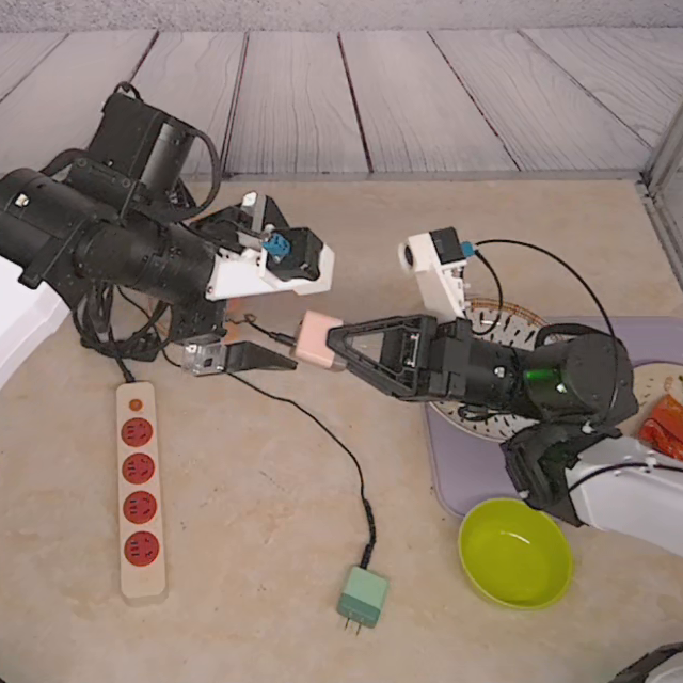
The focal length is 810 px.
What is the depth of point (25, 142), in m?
1.222
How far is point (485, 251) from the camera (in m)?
0.693
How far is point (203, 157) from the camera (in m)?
1.248
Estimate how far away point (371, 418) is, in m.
0.968
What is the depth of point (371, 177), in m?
1.268
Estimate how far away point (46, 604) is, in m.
0.841
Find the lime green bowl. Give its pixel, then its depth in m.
(518, 557), 0.866 m
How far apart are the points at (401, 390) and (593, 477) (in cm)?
15.3
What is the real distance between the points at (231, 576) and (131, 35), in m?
0.683
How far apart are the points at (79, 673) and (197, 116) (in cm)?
72.9
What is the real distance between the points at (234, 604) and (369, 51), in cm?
71.3
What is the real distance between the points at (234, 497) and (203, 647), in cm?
15.7
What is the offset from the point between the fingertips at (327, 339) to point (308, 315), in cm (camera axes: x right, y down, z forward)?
-1.4, -2.0, 0.3
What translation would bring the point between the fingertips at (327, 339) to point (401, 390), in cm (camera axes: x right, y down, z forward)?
5.7, 3.8, -1.7
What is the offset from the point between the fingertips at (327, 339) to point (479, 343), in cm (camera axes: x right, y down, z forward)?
12.7, 0.4, 1.0
